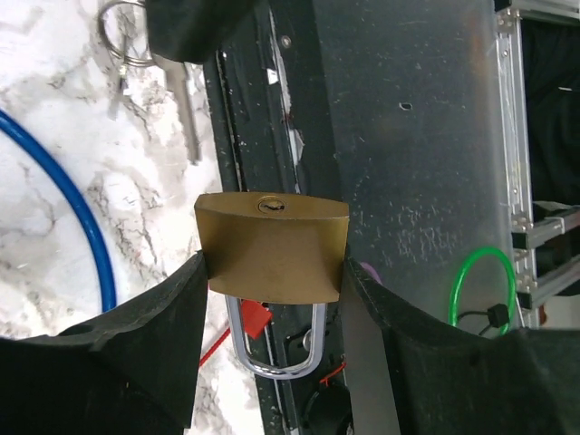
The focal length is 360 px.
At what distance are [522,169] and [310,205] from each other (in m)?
0.684

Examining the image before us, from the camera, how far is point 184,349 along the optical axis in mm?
104

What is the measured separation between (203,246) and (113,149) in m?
0.219

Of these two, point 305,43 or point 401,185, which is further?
point 401,185

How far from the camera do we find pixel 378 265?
474 millimetres

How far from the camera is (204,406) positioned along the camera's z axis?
0.356 m

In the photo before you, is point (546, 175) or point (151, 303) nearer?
point (151, 303)

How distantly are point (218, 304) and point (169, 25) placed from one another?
309 mm

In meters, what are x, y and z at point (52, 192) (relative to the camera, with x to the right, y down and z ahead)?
(-0.194, -0.024, 0.283)

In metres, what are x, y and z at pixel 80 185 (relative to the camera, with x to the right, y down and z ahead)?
(-0.177, -0.030, 0.293)

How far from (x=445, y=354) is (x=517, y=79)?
762 millimetres

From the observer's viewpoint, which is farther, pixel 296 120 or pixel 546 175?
pixel 546 175

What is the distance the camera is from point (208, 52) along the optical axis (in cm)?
9.5

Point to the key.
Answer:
(188, 119)

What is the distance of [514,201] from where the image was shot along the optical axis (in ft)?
2.143

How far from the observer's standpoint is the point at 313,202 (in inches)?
5.13

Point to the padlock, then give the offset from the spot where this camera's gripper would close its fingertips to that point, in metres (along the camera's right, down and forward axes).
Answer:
(273, 249), offset (-0.001, -0.009, -0.019)

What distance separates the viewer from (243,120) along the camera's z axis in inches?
14.54

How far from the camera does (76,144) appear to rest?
291mm
